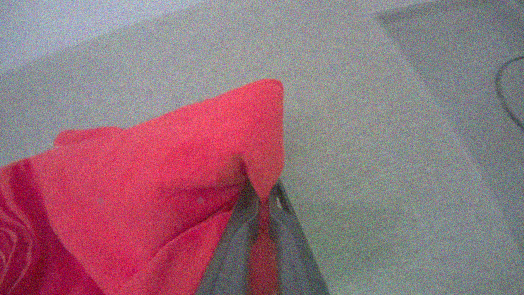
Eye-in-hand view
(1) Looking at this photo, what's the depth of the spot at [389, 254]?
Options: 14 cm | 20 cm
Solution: 14 cm
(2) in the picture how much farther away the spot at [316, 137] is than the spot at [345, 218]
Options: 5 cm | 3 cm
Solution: 3 cm
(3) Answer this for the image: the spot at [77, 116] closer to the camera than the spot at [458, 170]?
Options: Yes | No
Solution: No
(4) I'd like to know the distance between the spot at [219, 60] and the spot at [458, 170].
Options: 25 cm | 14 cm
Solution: 25 cm
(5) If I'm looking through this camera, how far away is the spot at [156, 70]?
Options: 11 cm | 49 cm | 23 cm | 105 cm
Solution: 23 cm
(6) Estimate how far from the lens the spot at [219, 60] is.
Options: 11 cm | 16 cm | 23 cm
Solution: 23 cm
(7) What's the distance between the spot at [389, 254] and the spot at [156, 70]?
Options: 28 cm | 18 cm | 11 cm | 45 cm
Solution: 28 cm
